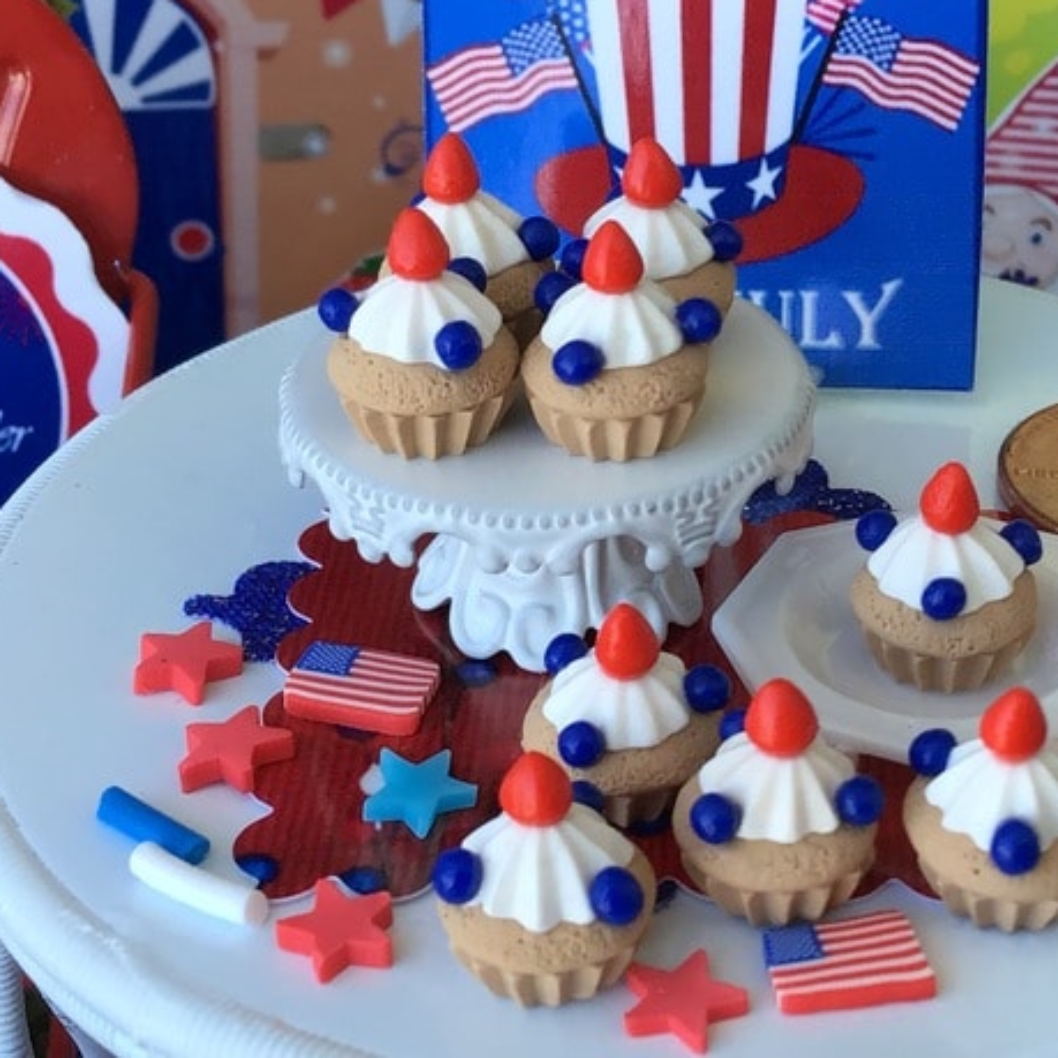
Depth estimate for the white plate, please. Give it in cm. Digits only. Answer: 14.4
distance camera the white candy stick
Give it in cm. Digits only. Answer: 13.5
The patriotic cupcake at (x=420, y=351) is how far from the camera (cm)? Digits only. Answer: 14.2
